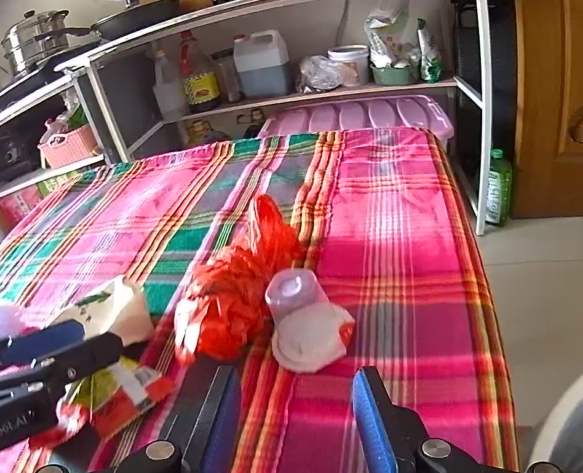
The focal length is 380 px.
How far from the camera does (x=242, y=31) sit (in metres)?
1.146

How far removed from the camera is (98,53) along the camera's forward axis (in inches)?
33.47

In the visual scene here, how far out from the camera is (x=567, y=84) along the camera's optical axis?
0.784 m

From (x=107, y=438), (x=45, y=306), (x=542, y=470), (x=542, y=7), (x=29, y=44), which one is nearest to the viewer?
(x=542, y=470)

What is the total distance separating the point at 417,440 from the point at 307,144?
1.312 feet

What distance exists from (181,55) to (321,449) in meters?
1.219

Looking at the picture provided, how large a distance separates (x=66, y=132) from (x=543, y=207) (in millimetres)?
1485

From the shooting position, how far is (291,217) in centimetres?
32.4

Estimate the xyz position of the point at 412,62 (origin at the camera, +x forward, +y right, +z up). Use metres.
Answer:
(1.031, 0.363, 0.539)

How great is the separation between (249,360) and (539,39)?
104.2 centimetres

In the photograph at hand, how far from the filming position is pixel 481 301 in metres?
0.210

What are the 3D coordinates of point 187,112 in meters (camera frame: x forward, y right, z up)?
(1.228, -0.355, 0.434)

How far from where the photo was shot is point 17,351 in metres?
0.179

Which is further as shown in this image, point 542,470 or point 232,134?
point 232,134

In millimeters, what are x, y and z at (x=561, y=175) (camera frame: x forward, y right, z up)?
(939, 821, 216)

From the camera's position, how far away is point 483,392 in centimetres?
16.2

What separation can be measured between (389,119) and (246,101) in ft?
1.537

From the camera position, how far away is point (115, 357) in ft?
0.601

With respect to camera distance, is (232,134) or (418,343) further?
(232,134)

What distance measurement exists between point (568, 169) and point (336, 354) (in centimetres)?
113.5

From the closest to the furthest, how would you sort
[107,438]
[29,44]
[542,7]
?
[107,438]
[542,7]
[29,44]

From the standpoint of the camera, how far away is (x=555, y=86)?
2.624ft

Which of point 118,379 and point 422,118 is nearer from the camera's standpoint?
point 118,379
